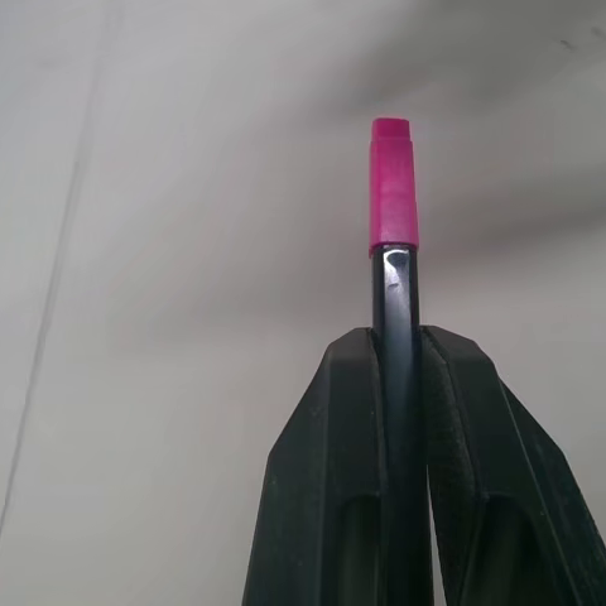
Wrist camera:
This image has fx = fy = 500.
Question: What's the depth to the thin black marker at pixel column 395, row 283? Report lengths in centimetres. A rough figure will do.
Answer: Approximately 10 centimetres

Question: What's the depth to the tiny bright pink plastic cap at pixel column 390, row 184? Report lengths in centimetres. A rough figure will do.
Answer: Approximately 11 centimetres

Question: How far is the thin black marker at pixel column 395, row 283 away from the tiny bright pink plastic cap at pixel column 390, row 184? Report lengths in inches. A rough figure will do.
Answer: Approximately 1 inch

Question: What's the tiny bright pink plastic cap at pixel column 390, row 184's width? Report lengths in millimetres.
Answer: Approximately 10 millimetres

